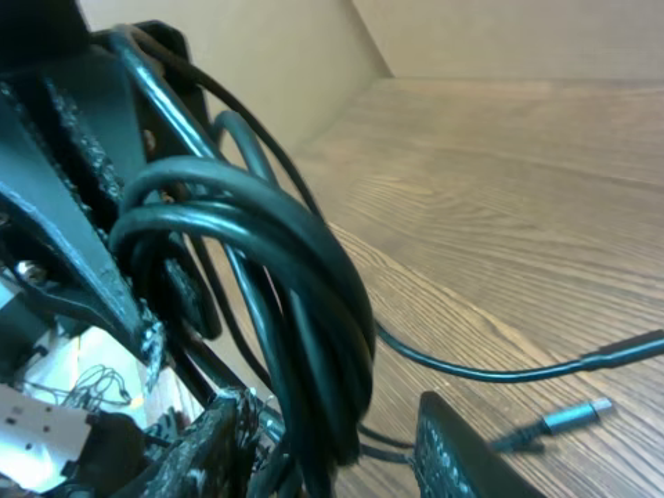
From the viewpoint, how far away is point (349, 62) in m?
1.059

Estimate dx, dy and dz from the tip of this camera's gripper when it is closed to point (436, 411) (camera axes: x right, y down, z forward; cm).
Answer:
(1.7, -0.5, -1.4)

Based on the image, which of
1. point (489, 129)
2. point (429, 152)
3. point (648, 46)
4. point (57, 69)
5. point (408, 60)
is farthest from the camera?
point (408, 60)

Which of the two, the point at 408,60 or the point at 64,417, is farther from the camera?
the point at 408,60

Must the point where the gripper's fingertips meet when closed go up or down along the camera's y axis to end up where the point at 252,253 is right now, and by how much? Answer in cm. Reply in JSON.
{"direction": "up", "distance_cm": 3.4}

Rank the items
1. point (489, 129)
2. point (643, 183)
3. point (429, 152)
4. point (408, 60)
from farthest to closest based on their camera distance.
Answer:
1. point (408, 60)
2. point (429, 152)
3. point (489, 129)
4. point (643, 183)

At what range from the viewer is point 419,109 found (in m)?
0.858

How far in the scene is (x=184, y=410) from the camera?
0.650 meters

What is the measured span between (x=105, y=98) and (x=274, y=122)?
96.2 centimetres

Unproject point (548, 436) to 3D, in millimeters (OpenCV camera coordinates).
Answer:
(175, 151, 357)

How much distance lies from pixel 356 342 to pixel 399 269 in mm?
516

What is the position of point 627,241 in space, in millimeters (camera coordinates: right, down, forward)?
(288, -7, 429)

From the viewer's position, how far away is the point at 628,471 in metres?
0.312

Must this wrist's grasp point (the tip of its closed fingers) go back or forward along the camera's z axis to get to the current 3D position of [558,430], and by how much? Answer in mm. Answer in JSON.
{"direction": "forward", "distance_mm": 260}

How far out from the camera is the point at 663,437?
31.3cm

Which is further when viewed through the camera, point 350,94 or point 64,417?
point 350,94

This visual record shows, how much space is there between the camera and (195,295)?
92 millimetres

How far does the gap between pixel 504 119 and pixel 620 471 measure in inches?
20.24

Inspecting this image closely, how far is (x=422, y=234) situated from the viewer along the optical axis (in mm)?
609

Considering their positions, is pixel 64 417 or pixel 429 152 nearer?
pixel 64 417

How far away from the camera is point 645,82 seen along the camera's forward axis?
560 mm

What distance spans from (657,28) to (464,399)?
0.478 metres

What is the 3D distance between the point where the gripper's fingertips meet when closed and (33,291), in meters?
0.094

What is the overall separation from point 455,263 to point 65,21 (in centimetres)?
47.7

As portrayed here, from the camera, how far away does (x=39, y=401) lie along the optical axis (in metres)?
0.411

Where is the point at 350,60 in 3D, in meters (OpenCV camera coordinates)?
(0.045, -0.447, 1.058)

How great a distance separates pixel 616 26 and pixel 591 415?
47.3 centimetres
